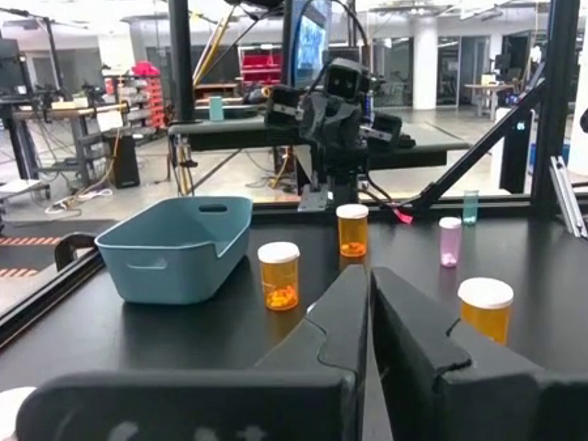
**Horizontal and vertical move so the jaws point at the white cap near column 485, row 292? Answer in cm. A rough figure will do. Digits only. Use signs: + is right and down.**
15, 17

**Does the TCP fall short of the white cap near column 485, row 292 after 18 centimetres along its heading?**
Yes.

